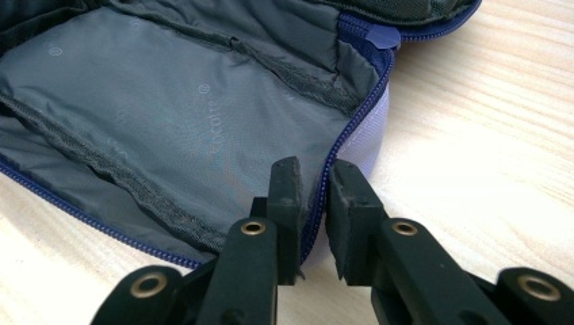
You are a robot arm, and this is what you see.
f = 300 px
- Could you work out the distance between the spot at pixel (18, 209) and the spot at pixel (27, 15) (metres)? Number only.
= 0.115
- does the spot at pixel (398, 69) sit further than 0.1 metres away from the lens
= Yes
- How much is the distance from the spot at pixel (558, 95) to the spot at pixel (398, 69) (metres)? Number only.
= 0.079
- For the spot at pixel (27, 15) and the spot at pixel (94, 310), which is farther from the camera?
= spot at pixel (27, 15)
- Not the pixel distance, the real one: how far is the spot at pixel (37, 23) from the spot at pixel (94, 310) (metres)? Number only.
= 0.170
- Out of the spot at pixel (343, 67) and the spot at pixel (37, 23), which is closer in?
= spot at pixel (343, 67)
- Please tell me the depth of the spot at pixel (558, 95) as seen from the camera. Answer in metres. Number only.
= 0.149
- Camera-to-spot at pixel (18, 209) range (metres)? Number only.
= 0.144
